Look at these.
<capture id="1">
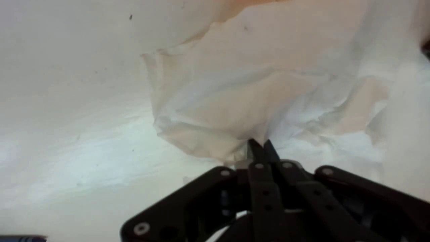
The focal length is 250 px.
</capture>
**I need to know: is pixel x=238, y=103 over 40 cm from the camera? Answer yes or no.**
no

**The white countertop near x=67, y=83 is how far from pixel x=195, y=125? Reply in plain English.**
Around 10.8 cm.

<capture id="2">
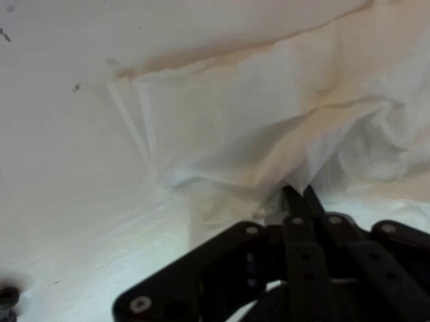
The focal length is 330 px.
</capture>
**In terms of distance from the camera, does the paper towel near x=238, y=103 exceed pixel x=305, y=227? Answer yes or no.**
yes

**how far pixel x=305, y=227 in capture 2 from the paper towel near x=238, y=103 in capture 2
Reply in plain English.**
Roughly 6.9 cm.

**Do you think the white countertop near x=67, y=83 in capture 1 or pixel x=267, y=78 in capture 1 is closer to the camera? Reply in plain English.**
Pixel x=267, y=78 in capture 1.

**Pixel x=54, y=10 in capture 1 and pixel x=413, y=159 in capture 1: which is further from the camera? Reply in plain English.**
Pixel x=413, y=159 in capture 1, I'd say.

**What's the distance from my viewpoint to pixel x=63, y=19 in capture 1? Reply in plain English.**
It's 16.9 cm away.

